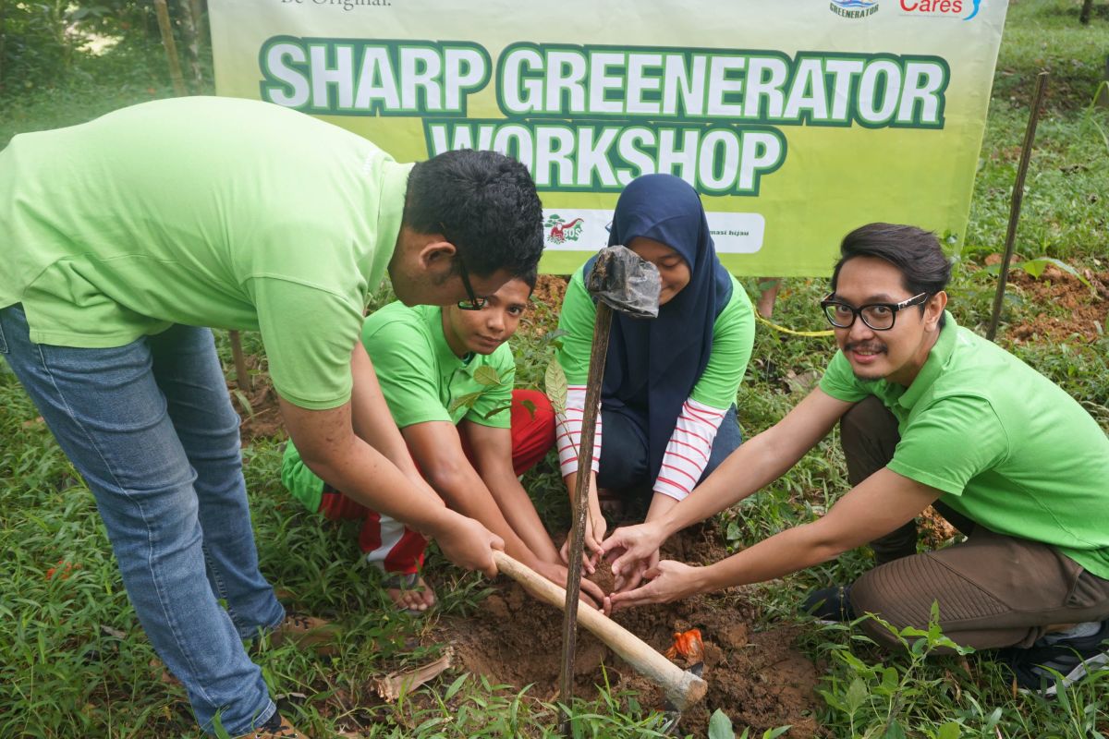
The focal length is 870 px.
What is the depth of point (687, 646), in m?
2.49
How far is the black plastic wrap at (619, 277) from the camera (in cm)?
146.6
